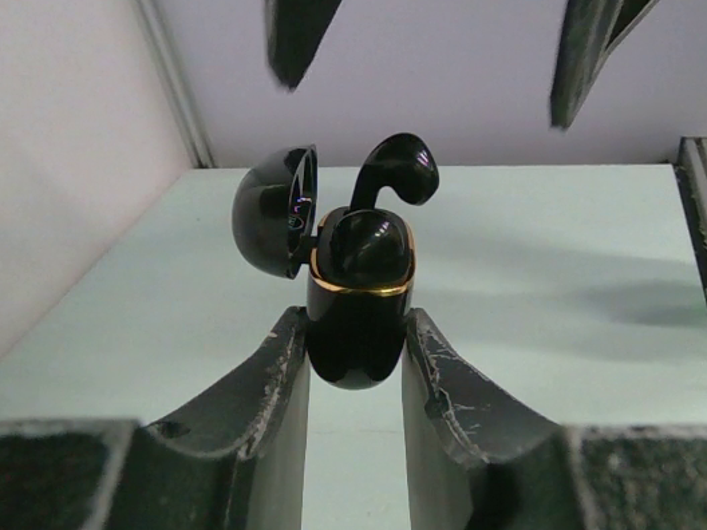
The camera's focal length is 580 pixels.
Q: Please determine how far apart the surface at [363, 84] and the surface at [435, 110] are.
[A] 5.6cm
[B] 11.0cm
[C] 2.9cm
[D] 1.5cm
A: [B]
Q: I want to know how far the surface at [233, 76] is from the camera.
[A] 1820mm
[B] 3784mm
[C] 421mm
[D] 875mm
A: [D]
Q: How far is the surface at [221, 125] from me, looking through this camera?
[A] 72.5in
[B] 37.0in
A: [B]
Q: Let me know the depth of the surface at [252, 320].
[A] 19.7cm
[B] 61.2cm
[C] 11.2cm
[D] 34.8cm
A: [B]
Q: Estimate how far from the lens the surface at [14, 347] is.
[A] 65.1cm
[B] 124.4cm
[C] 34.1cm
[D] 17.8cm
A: [A]
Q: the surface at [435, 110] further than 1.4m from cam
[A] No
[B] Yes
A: [A]
